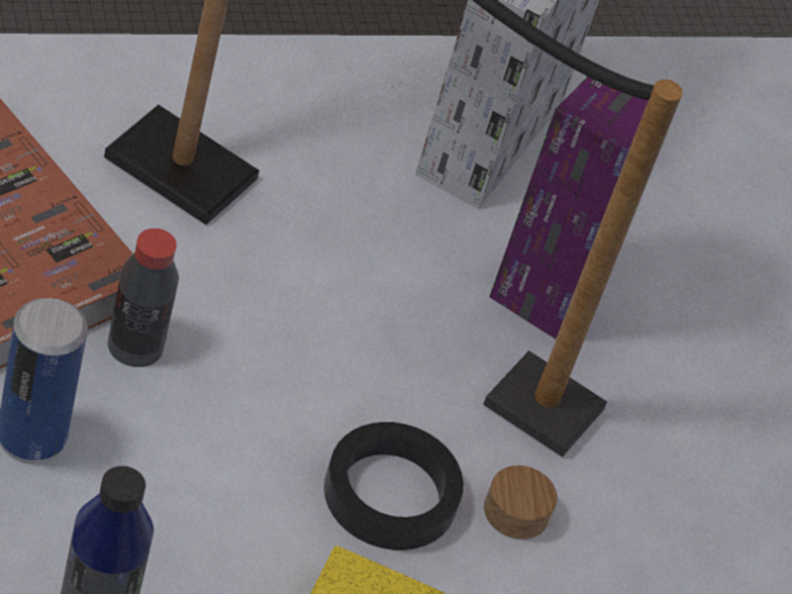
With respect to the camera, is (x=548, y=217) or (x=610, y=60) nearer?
(x=548, y=217)

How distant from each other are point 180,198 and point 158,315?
0.178m

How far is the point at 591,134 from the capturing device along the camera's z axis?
2.075 m

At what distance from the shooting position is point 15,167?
218.6cm

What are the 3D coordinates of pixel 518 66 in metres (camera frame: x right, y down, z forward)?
(0.098, -0.184, 2.186)

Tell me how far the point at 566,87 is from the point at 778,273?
0.248 metres

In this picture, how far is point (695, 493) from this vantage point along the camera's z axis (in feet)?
7.065

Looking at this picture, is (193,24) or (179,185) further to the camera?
(193,24)

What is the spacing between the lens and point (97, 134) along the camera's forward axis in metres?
2.275

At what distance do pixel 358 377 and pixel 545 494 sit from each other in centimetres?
18.3

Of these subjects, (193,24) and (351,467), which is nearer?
(351,467)

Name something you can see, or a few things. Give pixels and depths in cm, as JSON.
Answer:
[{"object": "cylinder", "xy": [520, 502], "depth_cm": 207.8}, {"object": "bottle", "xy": [111, 538], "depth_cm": 185.1}]

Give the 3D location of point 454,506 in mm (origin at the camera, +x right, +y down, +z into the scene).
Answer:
(44, 158, 2065)

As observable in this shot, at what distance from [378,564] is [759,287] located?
1.610 feet

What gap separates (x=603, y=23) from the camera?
12.224 ft

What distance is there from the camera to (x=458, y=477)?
2084mm

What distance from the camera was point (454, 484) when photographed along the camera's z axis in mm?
2079

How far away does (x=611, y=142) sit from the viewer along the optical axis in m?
2.069
